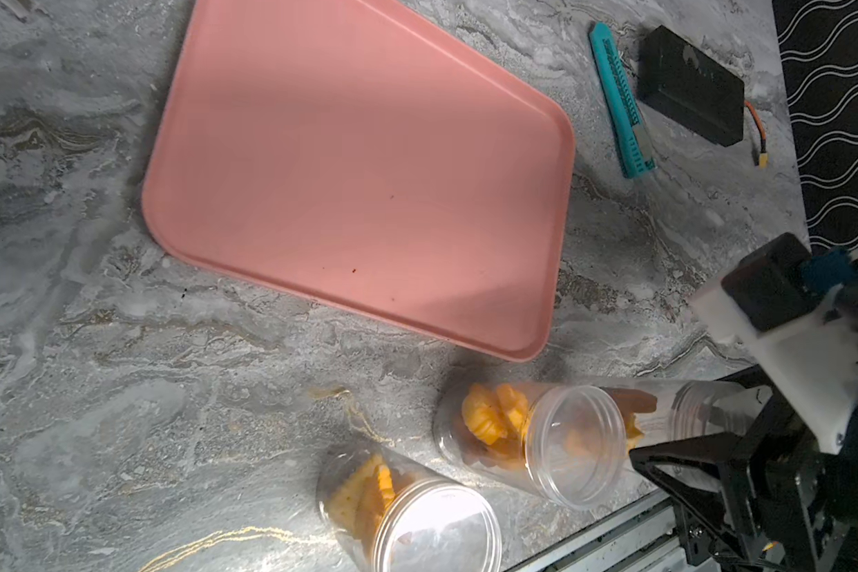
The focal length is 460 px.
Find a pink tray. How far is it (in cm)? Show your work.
Position in the image: (363, 166)
Endpoints: (173, 84), (566, 203)
Span in the image = sqrt((566 - 173)^2 + (203 - 84)^2) = 411 px
Real span: about 30.9 cm
Depth = focal length * real span / span in the image = 460 * 30.9 / 411 = 34.6 cm
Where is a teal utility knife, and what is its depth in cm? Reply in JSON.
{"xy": [631, 128], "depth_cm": 44.7}
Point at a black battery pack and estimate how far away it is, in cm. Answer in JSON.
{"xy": [690, 88], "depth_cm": 47.4}
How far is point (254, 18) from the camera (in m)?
0.300
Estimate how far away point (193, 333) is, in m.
0.278
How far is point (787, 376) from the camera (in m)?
0.219
